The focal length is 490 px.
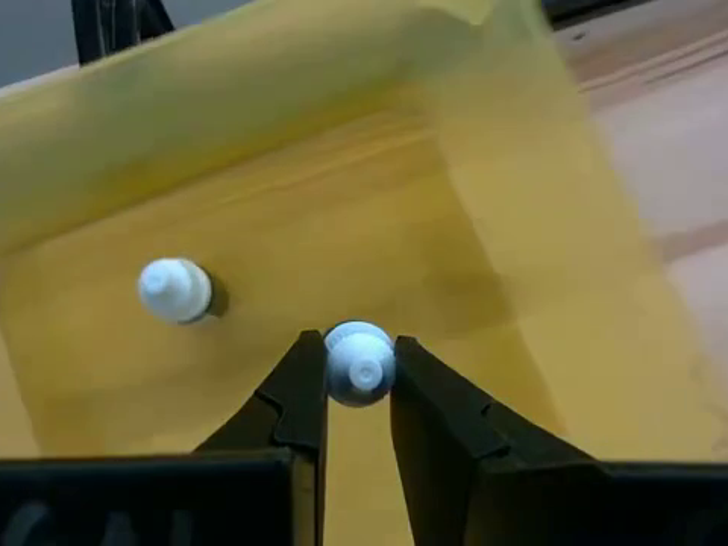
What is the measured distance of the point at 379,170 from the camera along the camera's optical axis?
0.18 metres

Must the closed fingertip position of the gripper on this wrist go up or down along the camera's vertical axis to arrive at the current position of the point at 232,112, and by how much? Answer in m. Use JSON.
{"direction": "up", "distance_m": 0.068}

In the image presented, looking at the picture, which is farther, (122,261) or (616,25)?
(616,25)

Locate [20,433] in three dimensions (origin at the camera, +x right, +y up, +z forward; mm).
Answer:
(-116, -54, 155)

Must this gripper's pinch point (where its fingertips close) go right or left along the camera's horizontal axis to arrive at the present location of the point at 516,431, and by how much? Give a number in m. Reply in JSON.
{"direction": "right", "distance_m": 0.019}

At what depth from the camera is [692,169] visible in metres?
0.18

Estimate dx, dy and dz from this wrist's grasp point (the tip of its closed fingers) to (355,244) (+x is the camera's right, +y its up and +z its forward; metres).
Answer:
(-0.005, 0.030, 0.062)

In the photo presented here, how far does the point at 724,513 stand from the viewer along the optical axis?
0.04 m

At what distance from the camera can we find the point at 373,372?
93 mm

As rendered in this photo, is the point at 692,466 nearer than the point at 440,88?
Yes

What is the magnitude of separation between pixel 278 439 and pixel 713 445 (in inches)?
6.75

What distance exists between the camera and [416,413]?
0.08 meters

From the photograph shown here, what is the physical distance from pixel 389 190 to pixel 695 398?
0.411ft

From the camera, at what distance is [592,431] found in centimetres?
16.9

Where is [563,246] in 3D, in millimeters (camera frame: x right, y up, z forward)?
(69, 9, 177)

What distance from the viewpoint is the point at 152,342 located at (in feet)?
0.53

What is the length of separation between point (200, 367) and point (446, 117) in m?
0.12

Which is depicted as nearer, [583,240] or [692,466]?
[692,466]

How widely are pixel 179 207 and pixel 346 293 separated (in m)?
0.07

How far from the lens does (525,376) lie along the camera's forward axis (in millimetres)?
170

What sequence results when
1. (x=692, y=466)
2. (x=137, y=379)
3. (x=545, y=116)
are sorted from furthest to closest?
1. (x=545, y=116)
2. (x=137, y=379)
3. (x=692, y=466)

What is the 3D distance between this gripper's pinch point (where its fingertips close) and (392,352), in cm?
1.3

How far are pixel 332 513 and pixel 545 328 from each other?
95mm

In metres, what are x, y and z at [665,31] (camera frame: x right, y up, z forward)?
(0.112, 0.091, 0.192)

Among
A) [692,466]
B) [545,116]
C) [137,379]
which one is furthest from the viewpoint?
[545,116]

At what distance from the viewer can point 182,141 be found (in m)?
0.15

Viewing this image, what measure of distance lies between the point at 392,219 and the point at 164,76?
3.41 inches
